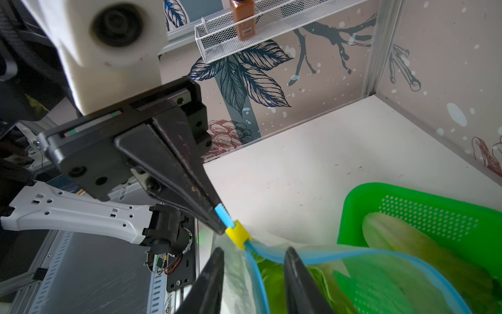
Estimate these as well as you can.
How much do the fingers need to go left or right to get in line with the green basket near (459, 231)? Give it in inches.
right 14.9 in

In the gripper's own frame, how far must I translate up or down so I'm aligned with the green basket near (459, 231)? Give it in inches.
down 6.8 in

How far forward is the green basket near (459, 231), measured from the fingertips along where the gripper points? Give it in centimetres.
about 17.0 cm

